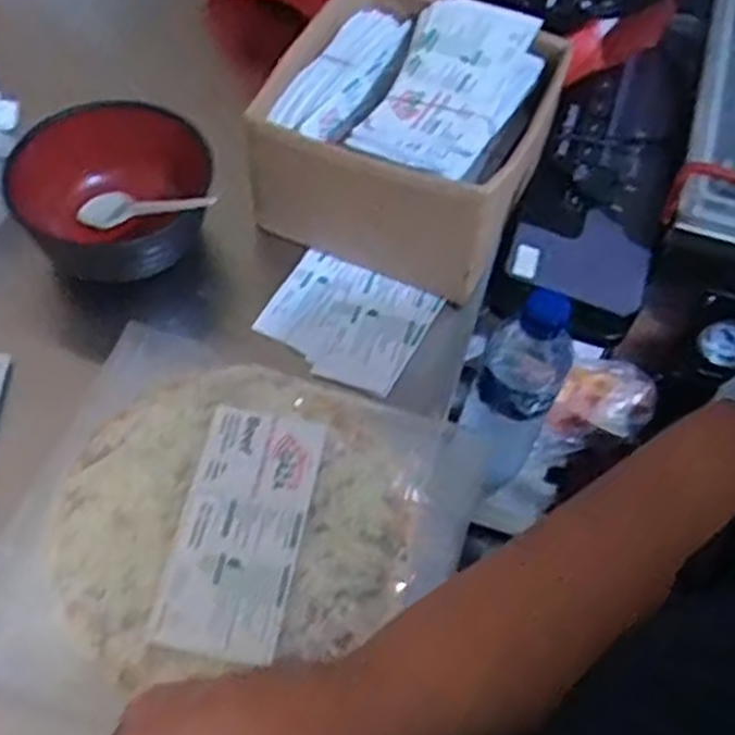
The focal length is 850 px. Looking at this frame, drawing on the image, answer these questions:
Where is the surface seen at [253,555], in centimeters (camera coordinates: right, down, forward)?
(-6.1, 10.1, 45.4)

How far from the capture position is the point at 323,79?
24.15 inches

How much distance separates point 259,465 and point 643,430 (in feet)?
1.26

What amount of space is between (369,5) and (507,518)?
451 millimetres

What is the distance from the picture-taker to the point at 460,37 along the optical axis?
63.1 cm

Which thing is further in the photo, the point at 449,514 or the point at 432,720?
the point at 449,514

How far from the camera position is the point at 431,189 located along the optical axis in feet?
1.81

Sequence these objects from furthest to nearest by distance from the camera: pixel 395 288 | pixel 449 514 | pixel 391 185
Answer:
pixel 395 288 > pixel 391 185 > pixel 449 514

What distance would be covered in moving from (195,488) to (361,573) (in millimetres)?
105

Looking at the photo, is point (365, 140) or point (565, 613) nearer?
point (565, 613)

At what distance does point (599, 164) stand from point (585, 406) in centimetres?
20.4

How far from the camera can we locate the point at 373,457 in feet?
1.66

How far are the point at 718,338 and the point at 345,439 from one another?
39.3 cm

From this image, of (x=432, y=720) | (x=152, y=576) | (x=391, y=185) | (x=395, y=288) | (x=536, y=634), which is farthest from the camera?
(x=395, y=288)

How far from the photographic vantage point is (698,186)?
24.32 inches

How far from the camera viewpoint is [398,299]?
619 millimetres

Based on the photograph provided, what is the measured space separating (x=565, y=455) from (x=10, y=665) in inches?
19.97

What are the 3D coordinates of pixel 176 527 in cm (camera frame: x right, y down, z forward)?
(-10.5, 8.8, 46.3)

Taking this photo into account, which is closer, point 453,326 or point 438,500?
point 438,500

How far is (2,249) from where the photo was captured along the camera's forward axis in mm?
629

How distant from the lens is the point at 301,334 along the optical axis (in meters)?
0.61

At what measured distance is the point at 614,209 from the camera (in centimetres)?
69.6

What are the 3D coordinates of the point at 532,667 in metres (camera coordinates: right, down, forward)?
(0.061, 0.111, 0.316)
